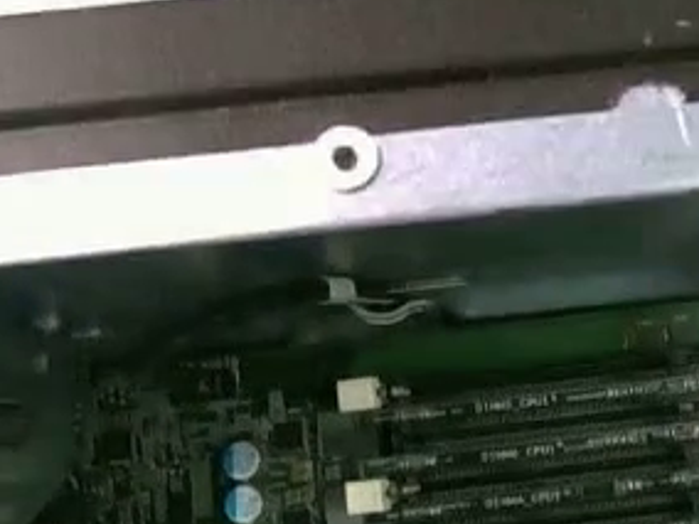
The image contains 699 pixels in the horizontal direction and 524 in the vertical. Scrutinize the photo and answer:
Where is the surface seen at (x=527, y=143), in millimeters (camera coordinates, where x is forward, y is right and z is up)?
(71, 13, 9)

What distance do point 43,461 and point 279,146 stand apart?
4.24 inches

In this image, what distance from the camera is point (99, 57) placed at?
74 millimetres

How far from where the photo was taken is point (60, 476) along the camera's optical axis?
17.2 centimetres

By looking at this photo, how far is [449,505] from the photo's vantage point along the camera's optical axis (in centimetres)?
20.9

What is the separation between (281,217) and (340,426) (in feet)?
0.455

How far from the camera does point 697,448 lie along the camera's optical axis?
208 mm

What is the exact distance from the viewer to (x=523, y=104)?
72 mm

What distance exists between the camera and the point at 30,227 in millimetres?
73

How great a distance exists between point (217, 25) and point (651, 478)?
0.167m

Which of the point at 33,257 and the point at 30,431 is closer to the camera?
the point at 33,257

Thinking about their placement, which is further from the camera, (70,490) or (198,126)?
(70,490)

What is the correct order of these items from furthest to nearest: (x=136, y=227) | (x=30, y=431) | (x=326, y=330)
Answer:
(x=326, y=330)
(x=30, y=431)
(x=136, y=227)

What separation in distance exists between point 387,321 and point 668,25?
13.8cm

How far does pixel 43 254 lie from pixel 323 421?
0.478 feet

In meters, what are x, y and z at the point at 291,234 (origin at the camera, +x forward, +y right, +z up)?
(0.072, -0.004, 0.002)

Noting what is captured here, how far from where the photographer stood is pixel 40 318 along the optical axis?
0.155 metres

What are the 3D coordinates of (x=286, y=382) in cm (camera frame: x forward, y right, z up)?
(21.8, -1.3, -2.6)

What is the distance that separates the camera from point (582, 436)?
210mm

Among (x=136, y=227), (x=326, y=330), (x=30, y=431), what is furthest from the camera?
(x=326, y=330)

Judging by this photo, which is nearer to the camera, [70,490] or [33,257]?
[33,257]

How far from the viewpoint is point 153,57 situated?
0.073 metres
